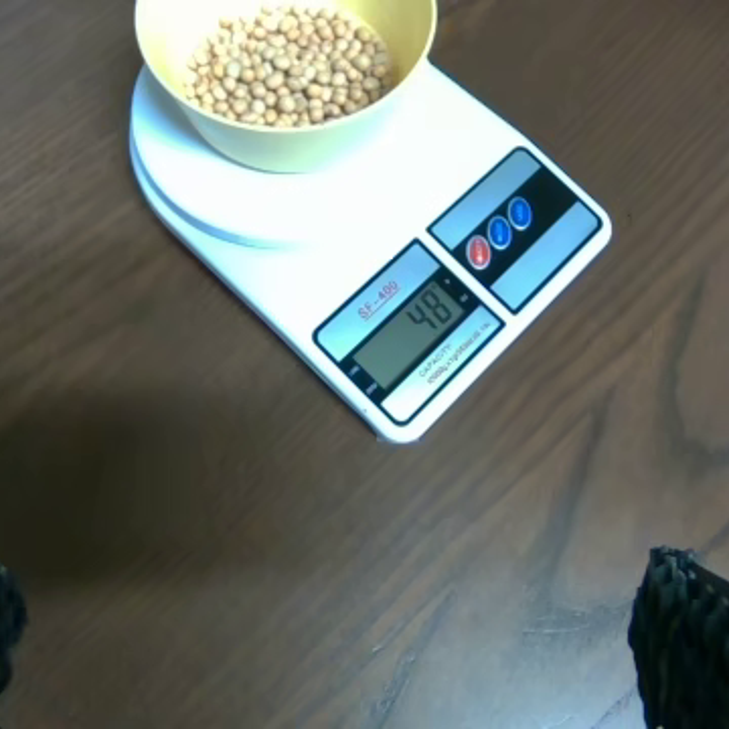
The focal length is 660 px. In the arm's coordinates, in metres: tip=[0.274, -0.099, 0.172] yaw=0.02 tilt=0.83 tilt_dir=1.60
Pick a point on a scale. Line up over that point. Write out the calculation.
Scale: at (401, 254)
Where the gripper would land: (331, 614)
Offset right in the image: about 0.030 m
Offset up in the image: about 0.148 m
Image right, in the arm's axes = (cos(yaw), sin(yaw)) = (cos(0.02), sin(0.02)) = (1.000, 0.020)
Image up, in the arm's axes = (-sin(yaw), cos(yaw)) = (-0.020, 1.000)
Move = offset right * image right + offset up * image up = 0.030 * (1.000, 0.020) + 0.148 * (-0.020, 1.000) = (0.027, 0.149) m
New position = tip + move = (0.274, -0.099) + (0.027, 0.149) = (0.301, 0.050) m
Length of the move = sqrt(0.027^2 + 0.149^2) = 0.151 m
Lined up already (within 0.02 m)? 0.151 >= 0.02, so no
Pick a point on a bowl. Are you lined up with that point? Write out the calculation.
Bowl: at (312, 140)
Where the gripper would land: (331, 614)
Offset right in the image: about -0.009 m
Offset up in the image: about 0.168 m
Image right, in the arm's axes = (cos(yaw), sin(yaw)) = (cos(0.02), sin(0.02)) = (1.000, 0.020)
Image up, in the arm's axes = (-sin(yaw), cos(yaw)) = (-0.020, 1.000)
Move = offset right * image right + offset up * image up = -0.009 * (1.000, 0.020) + 0.168 * (-0.020, 1.000) = (-0.012, 0.168) m
New position = tip + move = (0.274, -0.099) + (-0.012, 0.168) = (0.262, 0.069) m
Length of the move = sqrt((-0.012)^2 + 0.168^2) = 0.168 m
Lined up (within 0.02 m)? 0.168 >= 0.02, so no
